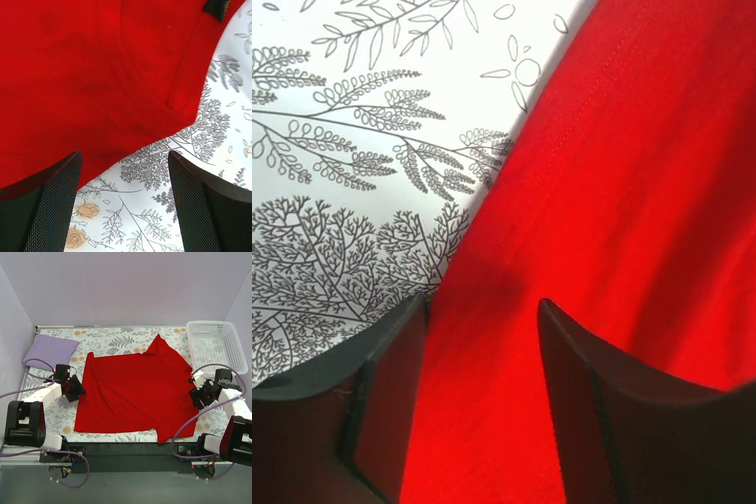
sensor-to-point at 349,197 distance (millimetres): 121
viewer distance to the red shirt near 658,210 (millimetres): 172
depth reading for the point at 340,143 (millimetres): 113
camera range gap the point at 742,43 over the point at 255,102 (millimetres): 46
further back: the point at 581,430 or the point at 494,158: point at 494,158
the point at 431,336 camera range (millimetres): 157
